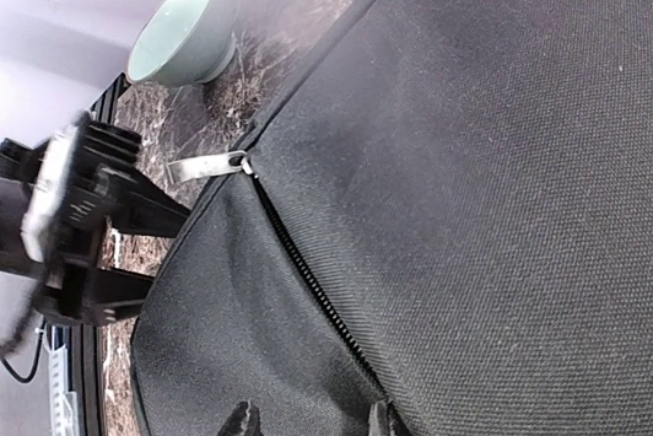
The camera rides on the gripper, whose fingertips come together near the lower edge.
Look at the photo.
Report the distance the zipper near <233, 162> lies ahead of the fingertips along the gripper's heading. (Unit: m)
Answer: 0.087 metres
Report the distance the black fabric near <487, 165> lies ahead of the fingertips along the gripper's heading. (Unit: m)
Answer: 0.030 metres
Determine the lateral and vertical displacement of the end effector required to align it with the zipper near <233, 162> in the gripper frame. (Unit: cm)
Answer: Left 3.2 centimetres, up 3.5 centimetres
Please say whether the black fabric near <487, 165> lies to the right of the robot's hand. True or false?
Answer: True
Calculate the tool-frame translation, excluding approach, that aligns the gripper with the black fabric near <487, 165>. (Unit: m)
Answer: Right 0.041 metres, up 0.055 metres
